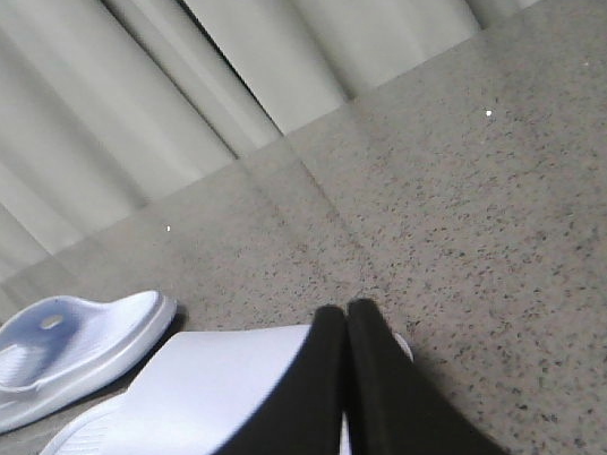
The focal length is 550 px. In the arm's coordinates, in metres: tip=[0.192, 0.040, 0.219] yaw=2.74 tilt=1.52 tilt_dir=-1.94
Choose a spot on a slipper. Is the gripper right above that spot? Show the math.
Slipper: pixel (67, 345)
Where the gripper would land: below the picture
Offset right in the picture ≈ -0.292 m
Offset up in the picture ≈ 0.257 m
Picture right, in the arm's axes = (cos(yaw), sin(yaw)) = (cos(2.74), sin(2.74)) = (-0.920, 0.391)
Picture up, in the arm's axes = (-sin(yaw), cos(yaw)) = (-0.391, -0.920)
Move = offset right × picture right + offset up × picture up = -0.292 × (-0.920, 0.391) + 0.257 × (-0.391, -0.920) = (0.168, -0.351) m
Target = tip + move = (0.192, 0.040) + (0.168, -0.351) = (0.360, -0.311) m
Length of the move = √(0.168² + (-0.351)²) = 0.389 m
Lined up (within 0.02 m)? 0.389 ≥ 0.02, so no
